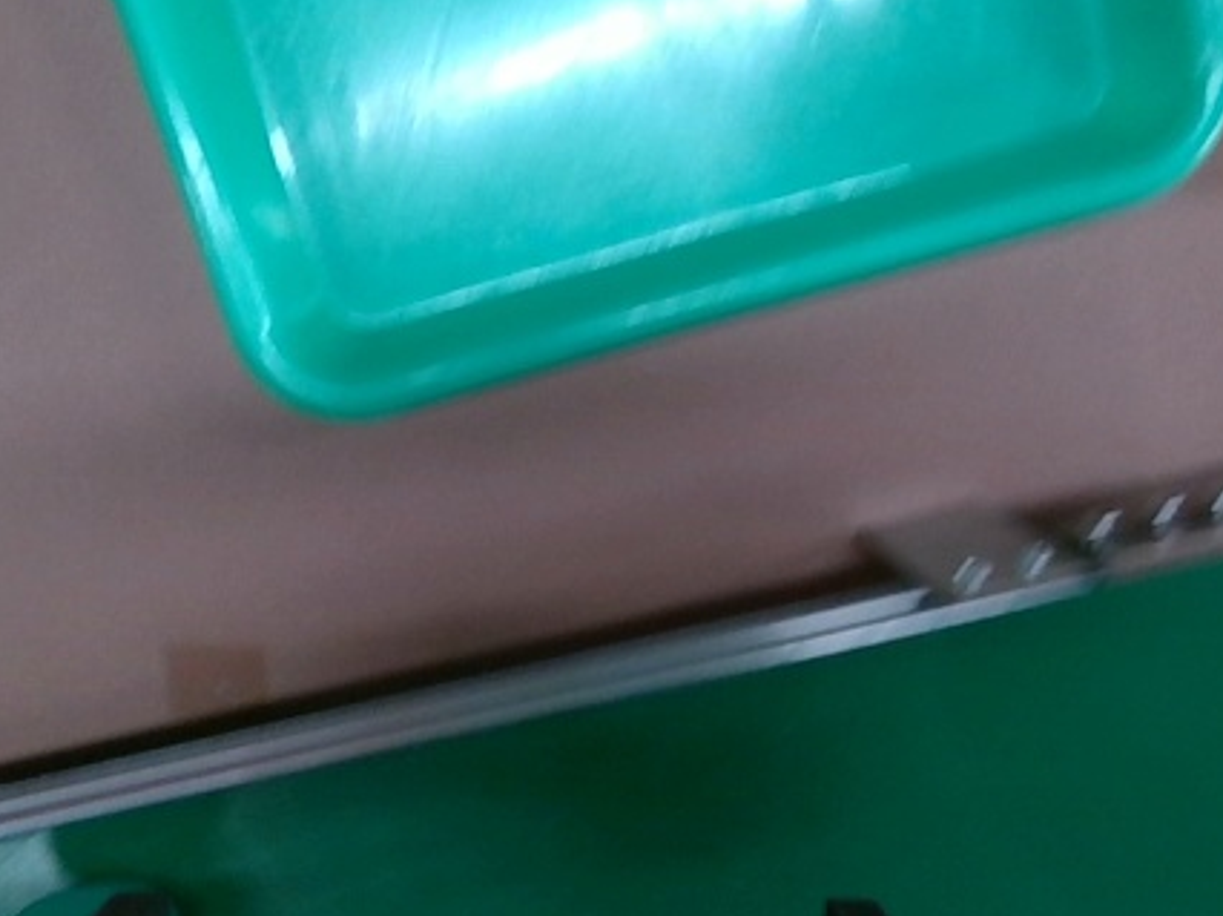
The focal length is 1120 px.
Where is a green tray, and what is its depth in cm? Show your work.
Pixel: (512, 101)
Edge pixels: (162, 123), (1218, 123)
Size in the image = 1218 - 162 = 1056 px
True size ~ 25.2 cm
Depth = focal length * true size / size in the image = 1120 * 25.2 / 1056 = 26.7 cm
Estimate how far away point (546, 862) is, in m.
0.262
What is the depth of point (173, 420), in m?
0.303
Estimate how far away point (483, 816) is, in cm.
25.9
